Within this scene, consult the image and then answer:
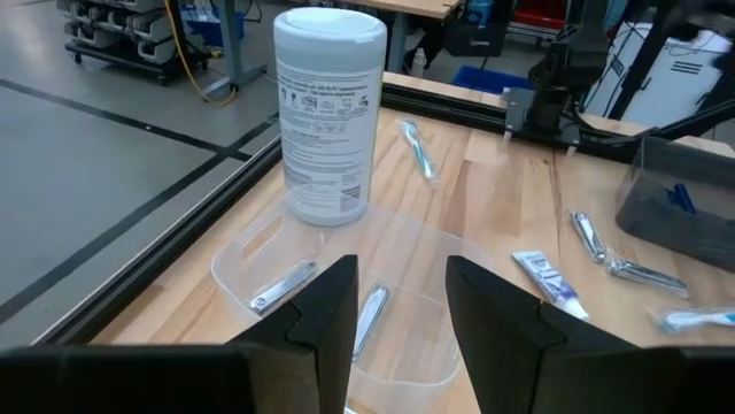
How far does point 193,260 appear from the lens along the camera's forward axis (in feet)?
1.24

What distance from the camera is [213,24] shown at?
2904 mm

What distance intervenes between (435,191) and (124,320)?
1.236ft

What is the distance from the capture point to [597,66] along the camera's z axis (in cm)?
54.4

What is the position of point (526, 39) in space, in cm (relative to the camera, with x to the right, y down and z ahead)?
(165.8, -181.7, 392.5)

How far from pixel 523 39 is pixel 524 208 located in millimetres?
4152

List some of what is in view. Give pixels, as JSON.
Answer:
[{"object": "clear tray", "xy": [404, 334]}]

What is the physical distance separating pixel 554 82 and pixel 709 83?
1.59 meters

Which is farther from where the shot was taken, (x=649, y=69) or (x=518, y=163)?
(x=649, y=69)

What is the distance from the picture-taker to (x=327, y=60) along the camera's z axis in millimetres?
316

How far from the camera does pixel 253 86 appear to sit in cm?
286.5

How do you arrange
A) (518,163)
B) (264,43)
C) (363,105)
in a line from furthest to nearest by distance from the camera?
(264,43) → (518,163) → (363,105)

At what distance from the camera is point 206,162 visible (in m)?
2.05

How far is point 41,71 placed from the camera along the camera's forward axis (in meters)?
2.74

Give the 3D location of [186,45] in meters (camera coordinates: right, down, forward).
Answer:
(-1.375, -1.235, 2.757)

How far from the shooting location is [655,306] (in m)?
0.38

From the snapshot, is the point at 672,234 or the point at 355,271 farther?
the point at 672,234

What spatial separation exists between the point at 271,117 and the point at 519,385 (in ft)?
8.60
